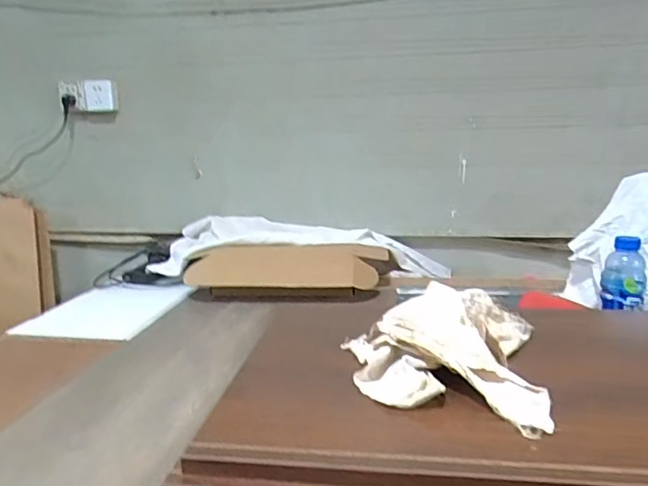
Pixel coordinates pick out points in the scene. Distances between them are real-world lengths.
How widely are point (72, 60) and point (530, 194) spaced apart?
56.33 inches

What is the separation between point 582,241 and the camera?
3.224 feet

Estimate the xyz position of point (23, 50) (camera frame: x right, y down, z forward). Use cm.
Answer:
(-91.4, -58.6, 151.0)

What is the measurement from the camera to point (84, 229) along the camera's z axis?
5.531 ft

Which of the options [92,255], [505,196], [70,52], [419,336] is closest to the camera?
[419,336]

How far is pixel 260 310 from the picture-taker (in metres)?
1.176

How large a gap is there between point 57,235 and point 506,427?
5.274 ft

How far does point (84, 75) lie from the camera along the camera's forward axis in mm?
1577

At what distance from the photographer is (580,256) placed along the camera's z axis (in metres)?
1.004

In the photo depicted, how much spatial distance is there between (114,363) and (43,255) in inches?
34.85

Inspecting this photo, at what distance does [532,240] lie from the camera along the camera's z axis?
1.377 m

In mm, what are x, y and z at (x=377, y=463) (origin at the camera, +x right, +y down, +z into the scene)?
(39, 163, 368)

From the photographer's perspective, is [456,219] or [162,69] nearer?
[456,219]

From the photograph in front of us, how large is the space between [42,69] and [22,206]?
437 millimetres

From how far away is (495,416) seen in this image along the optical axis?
1.381 ft

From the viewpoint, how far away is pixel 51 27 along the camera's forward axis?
150.9 cm

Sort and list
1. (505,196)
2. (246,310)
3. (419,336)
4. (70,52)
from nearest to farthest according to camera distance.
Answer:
(419,336)
(246,310)
(505,196)
(70,52)

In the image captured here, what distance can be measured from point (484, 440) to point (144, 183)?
162.4 cm

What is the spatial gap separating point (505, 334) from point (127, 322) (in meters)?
1.105

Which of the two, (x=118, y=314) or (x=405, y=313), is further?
(x=118, y=314)

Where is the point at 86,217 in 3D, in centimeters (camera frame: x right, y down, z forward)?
(-83.1, -9.0, 173.8)

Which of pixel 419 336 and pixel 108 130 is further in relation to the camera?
pixel 108 130

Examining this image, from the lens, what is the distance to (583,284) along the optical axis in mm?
1030
